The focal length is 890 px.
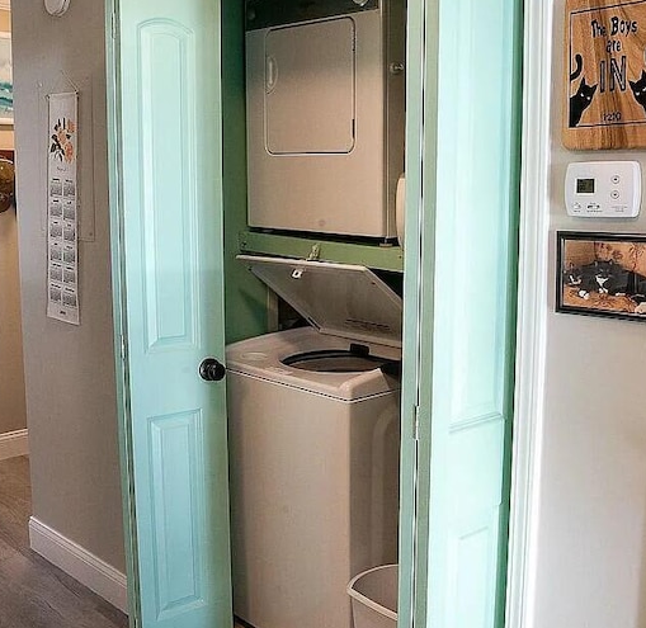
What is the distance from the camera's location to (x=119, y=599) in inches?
121

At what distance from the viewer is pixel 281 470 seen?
2.70m

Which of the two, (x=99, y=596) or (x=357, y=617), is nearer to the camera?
(x=357, y=617)

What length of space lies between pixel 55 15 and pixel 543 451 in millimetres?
2267

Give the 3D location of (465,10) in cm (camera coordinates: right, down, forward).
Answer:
(26, -55, 161)

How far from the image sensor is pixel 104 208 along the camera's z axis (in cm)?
294

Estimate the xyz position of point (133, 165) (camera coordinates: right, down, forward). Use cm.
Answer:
(-50, -40, 236)

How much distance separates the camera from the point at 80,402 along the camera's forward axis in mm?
3200

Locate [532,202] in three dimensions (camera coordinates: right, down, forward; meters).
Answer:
(0.40, -0.22, 1.73)

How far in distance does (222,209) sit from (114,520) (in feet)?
3.82

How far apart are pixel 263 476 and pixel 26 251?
1.37 metres

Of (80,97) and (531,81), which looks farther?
(80,97)

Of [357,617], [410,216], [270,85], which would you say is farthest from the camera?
[270,85]

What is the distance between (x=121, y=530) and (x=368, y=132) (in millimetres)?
1596

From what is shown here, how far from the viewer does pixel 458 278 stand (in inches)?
66.0

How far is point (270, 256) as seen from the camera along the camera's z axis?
2932mm

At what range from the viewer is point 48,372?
3.37m

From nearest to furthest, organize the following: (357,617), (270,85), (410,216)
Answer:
(410,216) < (357,617) < (270,85)

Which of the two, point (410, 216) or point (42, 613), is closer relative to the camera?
point (410, 216)

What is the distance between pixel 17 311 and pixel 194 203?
2432 mm

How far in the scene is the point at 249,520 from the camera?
2852mm

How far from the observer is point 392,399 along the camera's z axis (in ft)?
8.57

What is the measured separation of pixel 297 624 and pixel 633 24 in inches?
77.6
